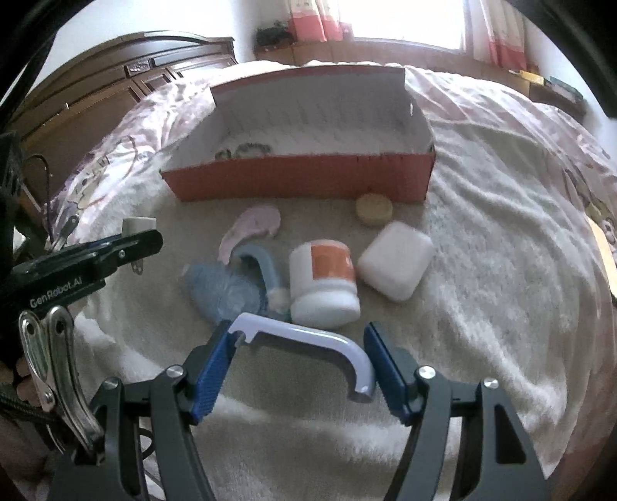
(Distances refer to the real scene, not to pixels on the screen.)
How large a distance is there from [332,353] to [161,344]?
149 mm

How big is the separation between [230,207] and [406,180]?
0.170 m

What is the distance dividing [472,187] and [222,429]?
0.306 metres

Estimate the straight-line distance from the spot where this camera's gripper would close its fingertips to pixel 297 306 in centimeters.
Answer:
1.3

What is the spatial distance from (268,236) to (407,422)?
0.172 meters

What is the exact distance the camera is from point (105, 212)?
0.270 metres

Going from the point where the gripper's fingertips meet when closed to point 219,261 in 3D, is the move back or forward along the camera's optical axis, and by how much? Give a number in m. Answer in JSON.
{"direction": "forward", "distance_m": 0.067}

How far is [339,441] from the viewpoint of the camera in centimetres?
10.8

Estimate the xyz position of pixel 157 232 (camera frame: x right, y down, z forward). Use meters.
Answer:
(-0.103, -0.022, 0.149)

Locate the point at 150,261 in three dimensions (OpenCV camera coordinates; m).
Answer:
(-0.158, -0.003, 0.217)

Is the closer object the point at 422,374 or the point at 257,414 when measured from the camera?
the point at 422,374

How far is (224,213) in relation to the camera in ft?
0.752

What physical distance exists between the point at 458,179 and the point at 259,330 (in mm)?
244

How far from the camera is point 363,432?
0.109 m

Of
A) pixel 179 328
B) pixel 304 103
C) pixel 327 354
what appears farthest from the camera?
pixel 304 103

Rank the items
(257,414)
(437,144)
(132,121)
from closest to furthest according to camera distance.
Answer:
1. (257,414)
2. (437,144)
3. (132,121)

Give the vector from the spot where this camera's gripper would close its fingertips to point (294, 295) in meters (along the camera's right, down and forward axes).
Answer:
(-0.004, -0.018, 0.007)

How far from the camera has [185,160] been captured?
259 millimetres

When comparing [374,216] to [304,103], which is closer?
[374,216]

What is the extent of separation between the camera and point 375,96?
0.239 meters

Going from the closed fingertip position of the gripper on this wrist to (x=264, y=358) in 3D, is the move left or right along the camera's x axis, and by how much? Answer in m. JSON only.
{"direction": "left", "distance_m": 0.024}

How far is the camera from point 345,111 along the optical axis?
272mm

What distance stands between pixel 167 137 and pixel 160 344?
58.2 centimetres

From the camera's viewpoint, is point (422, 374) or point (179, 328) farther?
point (179, 328)

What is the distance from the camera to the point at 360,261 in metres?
0.157

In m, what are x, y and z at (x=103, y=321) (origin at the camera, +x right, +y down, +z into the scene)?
(-0.215, 0.063, 0.188)

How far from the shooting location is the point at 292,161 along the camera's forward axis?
18.0 centimetres
